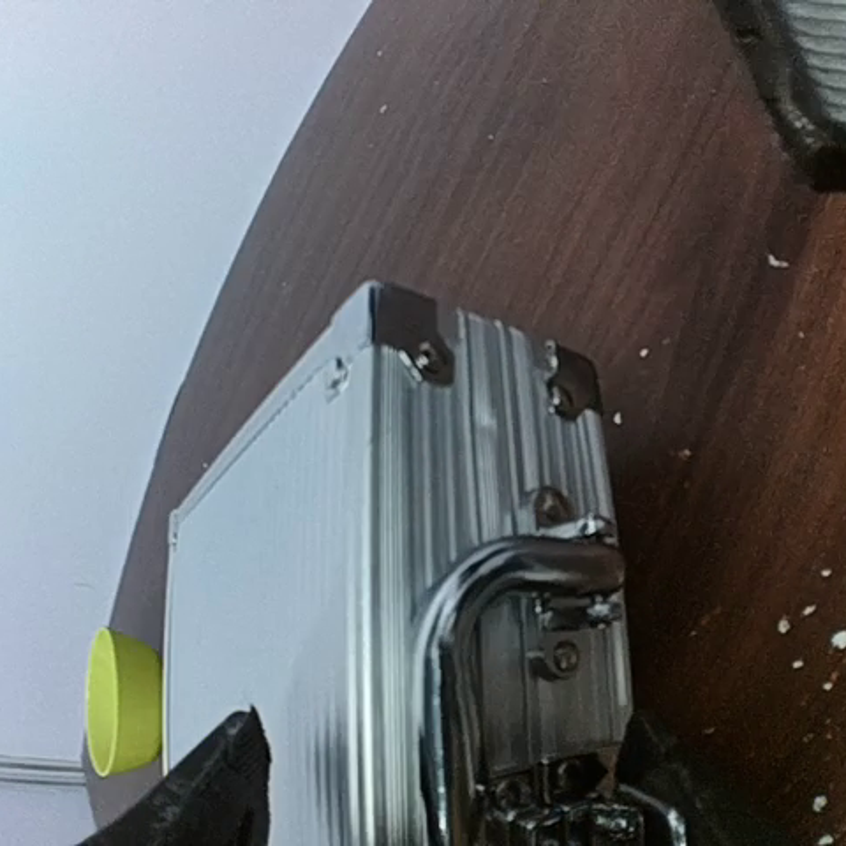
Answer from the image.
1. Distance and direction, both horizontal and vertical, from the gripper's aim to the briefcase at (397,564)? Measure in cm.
left: 0.7 centimetres and up: 2.8 centimetres
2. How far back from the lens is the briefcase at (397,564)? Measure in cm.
approx. 9.7 centimetres
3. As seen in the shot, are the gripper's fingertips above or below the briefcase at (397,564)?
below
